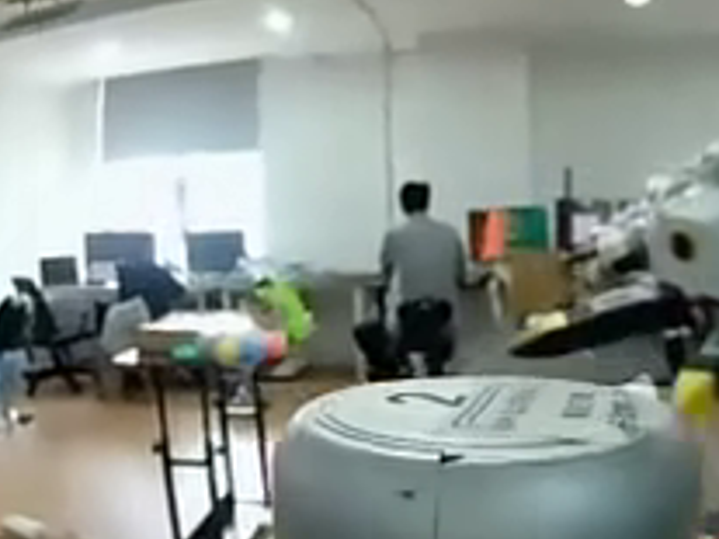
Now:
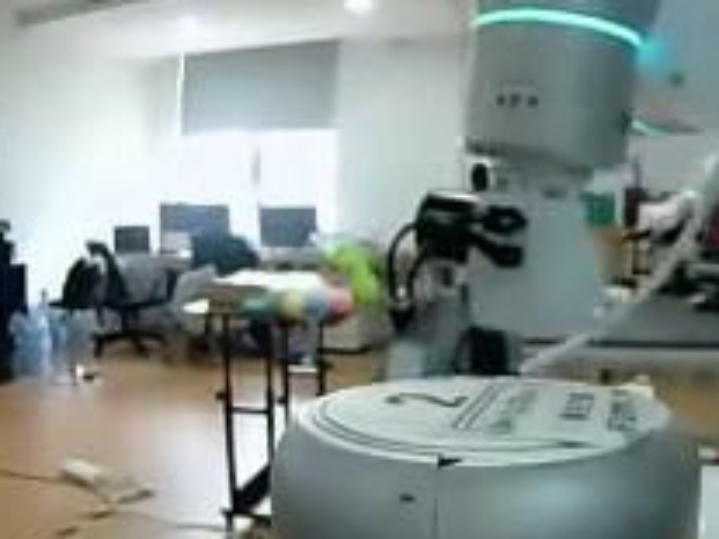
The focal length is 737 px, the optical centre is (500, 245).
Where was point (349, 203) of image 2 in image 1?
[276, 226]
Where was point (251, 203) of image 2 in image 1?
[177, 229]
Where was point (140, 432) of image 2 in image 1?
[79, 482]
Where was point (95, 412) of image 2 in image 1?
[32, 459]
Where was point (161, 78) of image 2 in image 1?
[80, 104]
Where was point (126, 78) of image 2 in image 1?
[45, 106]
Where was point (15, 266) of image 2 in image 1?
out of view
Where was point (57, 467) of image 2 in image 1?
out of view
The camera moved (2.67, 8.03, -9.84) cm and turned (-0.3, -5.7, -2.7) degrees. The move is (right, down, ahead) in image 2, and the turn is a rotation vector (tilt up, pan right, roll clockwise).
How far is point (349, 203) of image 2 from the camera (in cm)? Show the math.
In image 1: (276, 226)
Lens distortion: too large to triangulate
Estimated depth ≈ 511.3 cm
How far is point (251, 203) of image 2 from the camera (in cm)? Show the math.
In image 1: (177, 229)
Lens distortion: too large to triangulate
Estimated depth ≈ 520.4 cm
